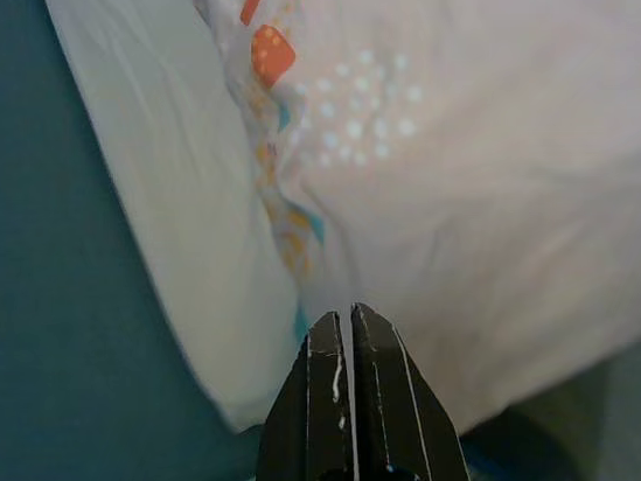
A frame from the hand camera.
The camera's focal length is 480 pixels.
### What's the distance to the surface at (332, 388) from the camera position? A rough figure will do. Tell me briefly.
Somewhere near 8 centimeters.

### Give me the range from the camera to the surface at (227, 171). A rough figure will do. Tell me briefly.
I'd say 45 centimeters.

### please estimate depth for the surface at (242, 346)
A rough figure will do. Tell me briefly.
Around 42 centimeters.

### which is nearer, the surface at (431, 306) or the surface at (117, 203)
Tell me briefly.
The surface at (431, 306) is in front.

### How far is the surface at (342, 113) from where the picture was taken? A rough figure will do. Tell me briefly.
Somewhere near 22 centimeters.

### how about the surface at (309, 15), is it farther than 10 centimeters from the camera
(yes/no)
yes

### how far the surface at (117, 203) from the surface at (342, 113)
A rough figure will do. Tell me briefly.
Somewhere around 45 centimeters.

